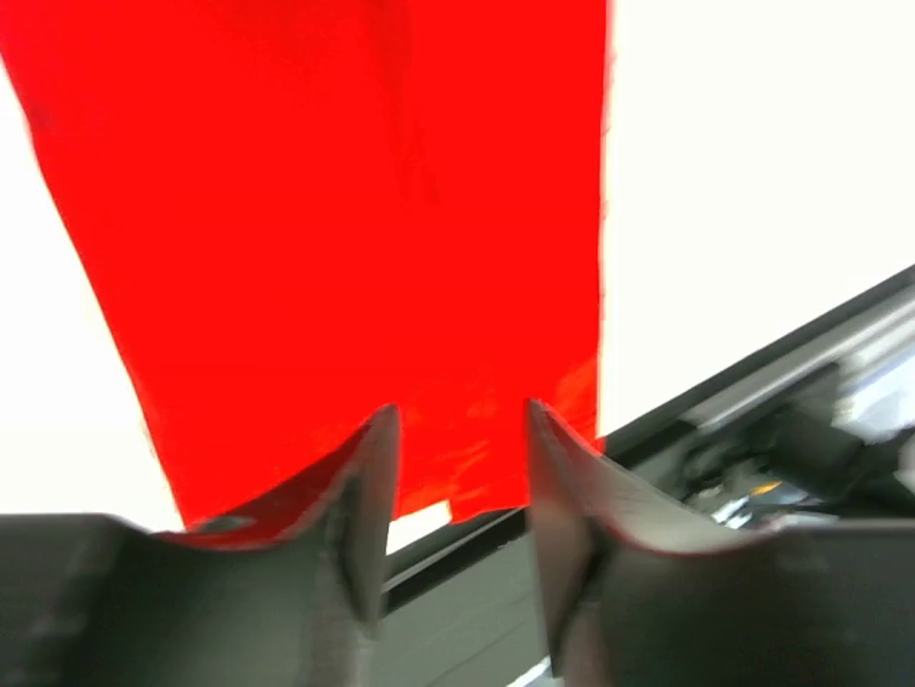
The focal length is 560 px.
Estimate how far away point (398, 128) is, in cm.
22.4
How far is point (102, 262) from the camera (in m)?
0.19
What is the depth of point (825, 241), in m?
0.43
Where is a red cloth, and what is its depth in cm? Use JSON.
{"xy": [329, 203], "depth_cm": 21.9}
